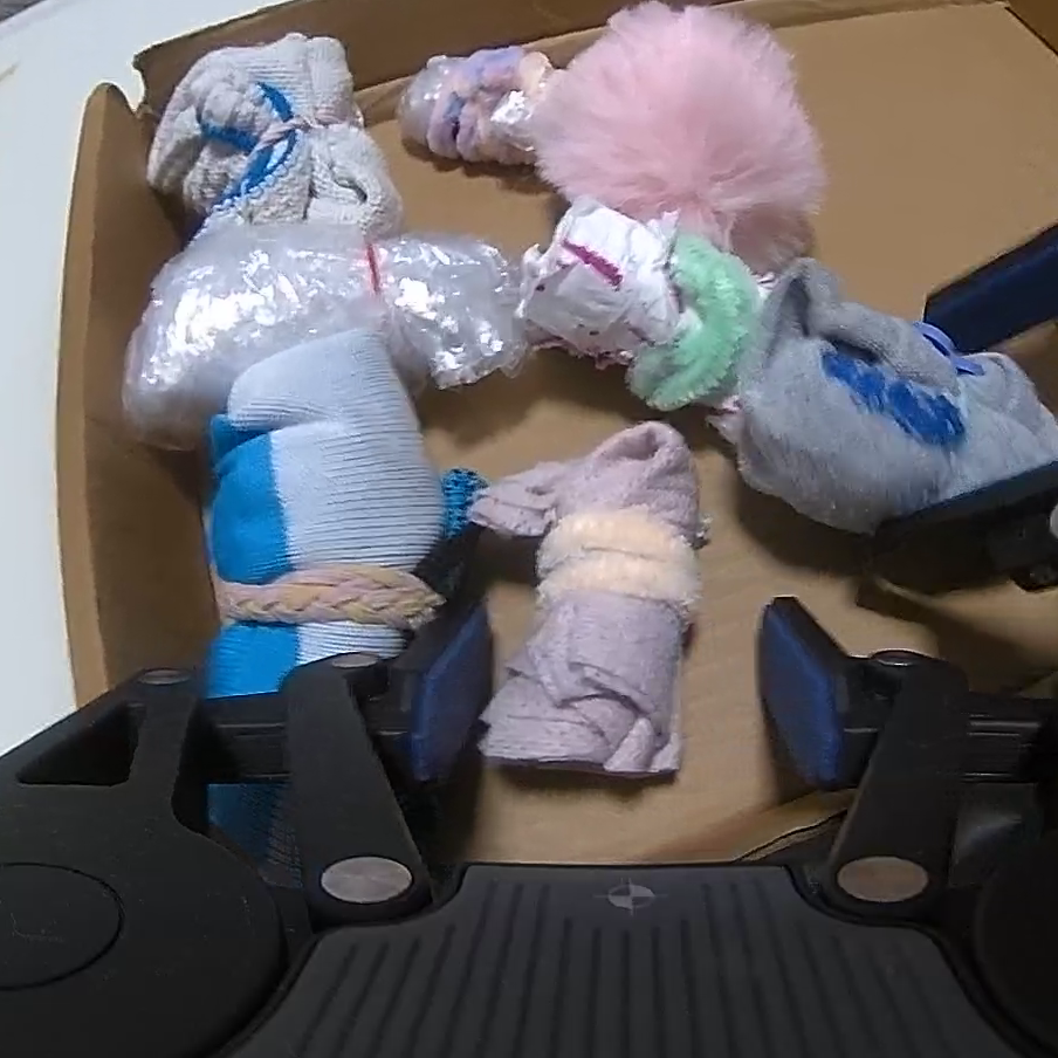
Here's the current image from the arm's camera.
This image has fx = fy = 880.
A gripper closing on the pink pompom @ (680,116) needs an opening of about 64 mm.
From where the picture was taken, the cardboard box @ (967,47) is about 276 mm away.
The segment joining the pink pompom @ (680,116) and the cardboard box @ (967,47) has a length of 157 mm.
